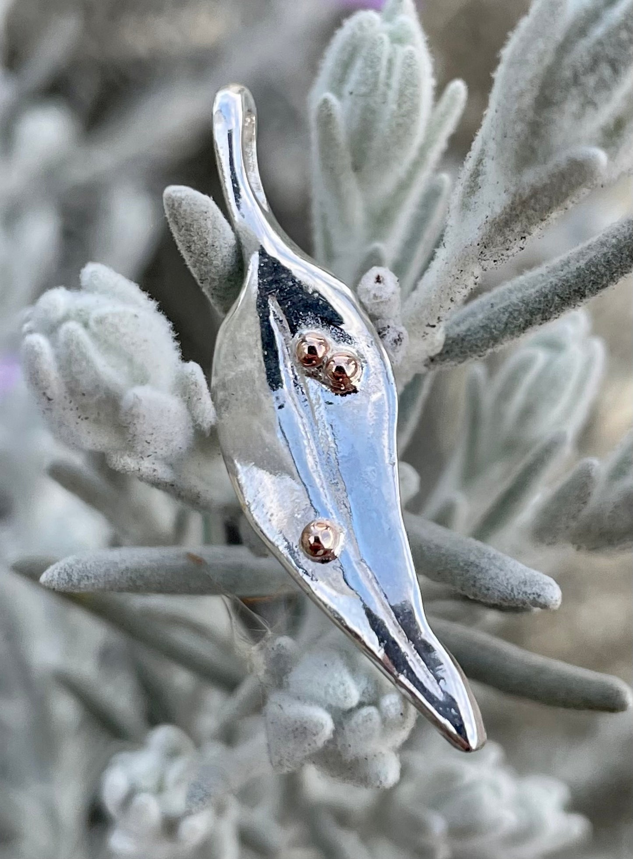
The distance between the camera and the woolly flower bud at (x=120, y=383) comes out to 7.5 cm.
The object referred to as the sterling silver pendant at (x=320, y=441) is roughly 4.0 cm long.
The maximum extent of the woolly flower bud at (x=120, y=383) is roughly 1.6 cm.
A grasp on the sterling silver pendant at (x=320, y=441) requires a jaw opening of about 1.0 cm.
